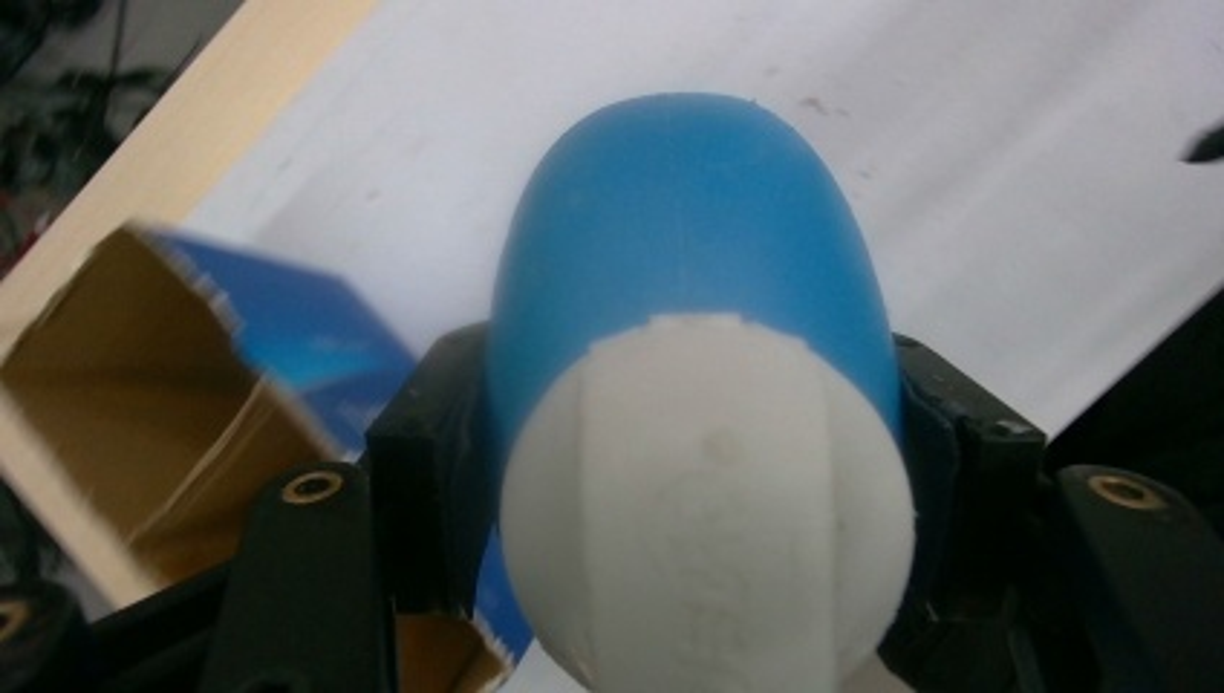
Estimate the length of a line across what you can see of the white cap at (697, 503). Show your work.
Actual size ≈ 4.4 cm
Edges: (503, 503), (910, 503)
Size in the image = 910 − 503 = 407 px
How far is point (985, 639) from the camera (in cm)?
43.3
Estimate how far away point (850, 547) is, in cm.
6.2
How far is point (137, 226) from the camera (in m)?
0.264
